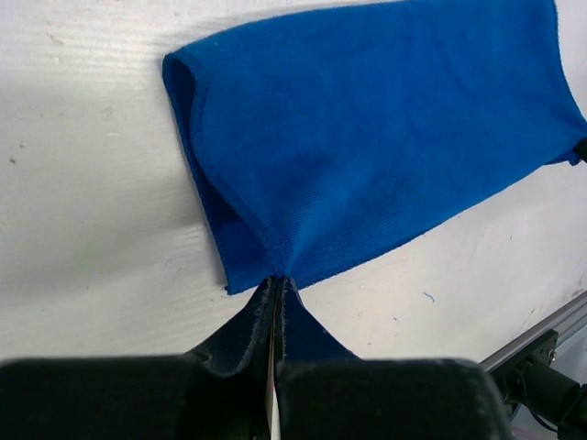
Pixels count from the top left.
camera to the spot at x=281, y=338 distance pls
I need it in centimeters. around 8 centimeters
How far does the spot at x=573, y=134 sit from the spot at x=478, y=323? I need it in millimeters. around 221 millimeters
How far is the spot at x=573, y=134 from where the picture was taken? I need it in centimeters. around 28 centimeters
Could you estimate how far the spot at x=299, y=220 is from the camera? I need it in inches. around 7 inches
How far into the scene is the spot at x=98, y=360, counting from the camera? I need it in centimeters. around 3 centimeters
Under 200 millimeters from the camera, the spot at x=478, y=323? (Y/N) N
